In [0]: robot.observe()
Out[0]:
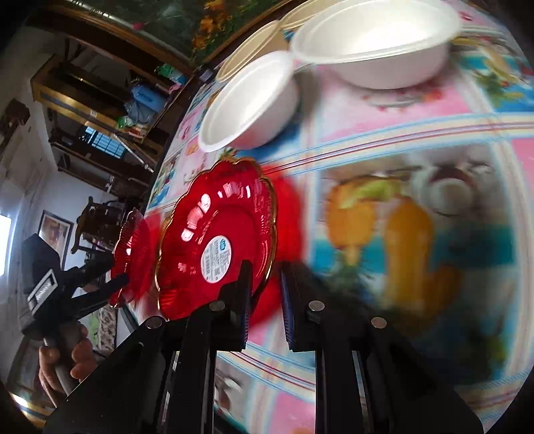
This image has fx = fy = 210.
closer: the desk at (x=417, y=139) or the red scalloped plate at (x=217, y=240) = desk
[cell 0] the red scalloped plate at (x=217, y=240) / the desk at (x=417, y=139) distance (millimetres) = 174
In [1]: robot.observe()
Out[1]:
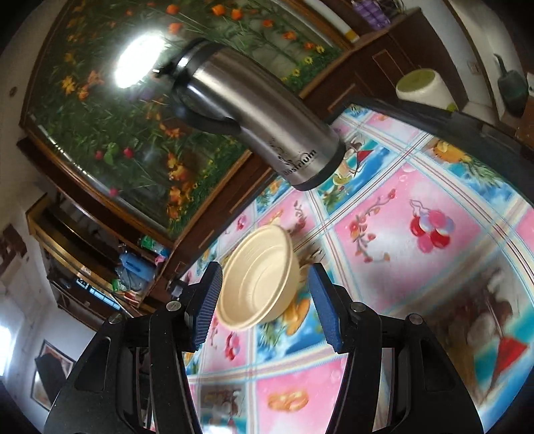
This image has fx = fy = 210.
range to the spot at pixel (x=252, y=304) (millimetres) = 283
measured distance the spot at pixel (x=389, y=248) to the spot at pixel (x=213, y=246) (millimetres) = 484
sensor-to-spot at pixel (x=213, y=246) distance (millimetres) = 570
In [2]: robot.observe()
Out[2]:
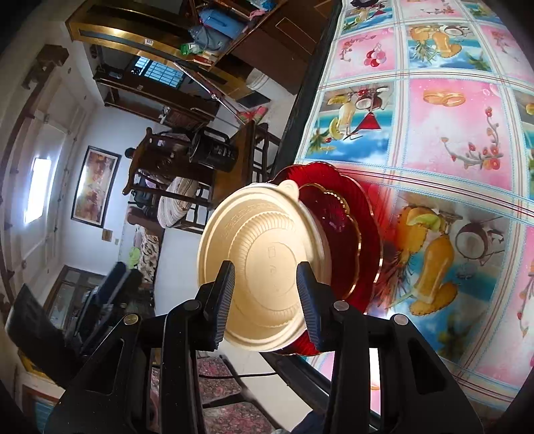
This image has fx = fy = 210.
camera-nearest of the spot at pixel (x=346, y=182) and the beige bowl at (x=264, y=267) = spot at pixel (x=346, y=182)
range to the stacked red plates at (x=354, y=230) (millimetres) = 169
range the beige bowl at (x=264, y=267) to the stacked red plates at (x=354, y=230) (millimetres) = 92
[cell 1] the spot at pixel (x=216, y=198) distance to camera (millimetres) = 1240
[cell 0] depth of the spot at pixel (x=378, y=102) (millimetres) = 116
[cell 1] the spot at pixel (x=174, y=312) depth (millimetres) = 73
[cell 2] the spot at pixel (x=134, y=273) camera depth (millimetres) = 163
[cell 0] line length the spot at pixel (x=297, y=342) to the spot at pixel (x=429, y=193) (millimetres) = 93
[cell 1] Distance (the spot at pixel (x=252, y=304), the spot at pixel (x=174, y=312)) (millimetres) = 229
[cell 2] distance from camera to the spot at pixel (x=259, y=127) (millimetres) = 1051
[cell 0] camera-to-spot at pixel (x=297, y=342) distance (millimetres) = 66
